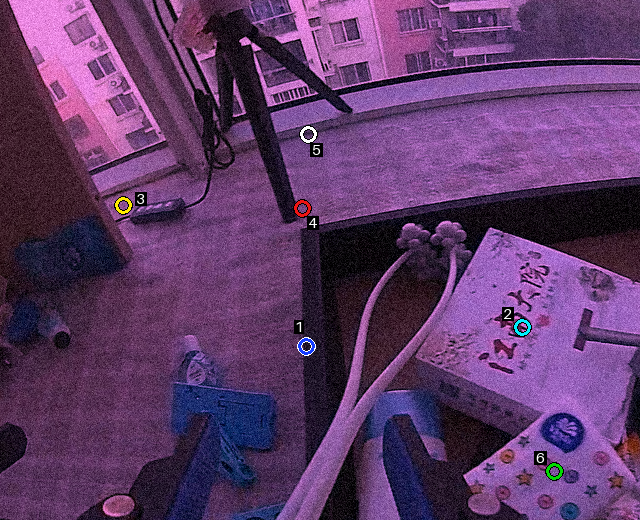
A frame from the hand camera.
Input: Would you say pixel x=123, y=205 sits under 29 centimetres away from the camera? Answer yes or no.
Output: no
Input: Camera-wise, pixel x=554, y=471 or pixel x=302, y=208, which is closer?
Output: pixel x=554, y=471
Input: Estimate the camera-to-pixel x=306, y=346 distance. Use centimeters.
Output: 24.3 centimetres
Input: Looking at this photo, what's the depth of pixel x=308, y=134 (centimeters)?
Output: 47.6 centimetres
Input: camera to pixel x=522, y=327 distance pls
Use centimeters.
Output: 21.6 centimetres
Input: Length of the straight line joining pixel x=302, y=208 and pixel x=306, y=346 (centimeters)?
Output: 17.9 centimetres
